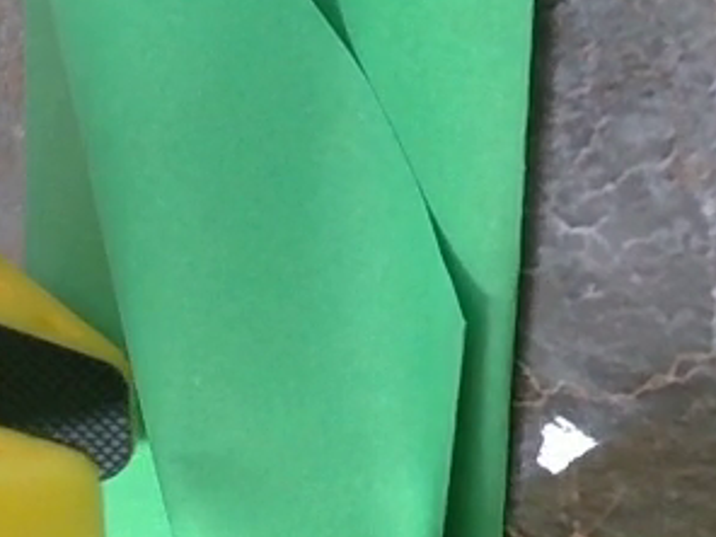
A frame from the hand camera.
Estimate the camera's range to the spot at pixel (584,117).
7.6 centimetres.
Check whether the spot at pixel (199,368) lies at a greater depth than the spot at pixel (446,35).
Yes.
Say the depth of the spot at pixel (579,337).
7.9 centimetres.
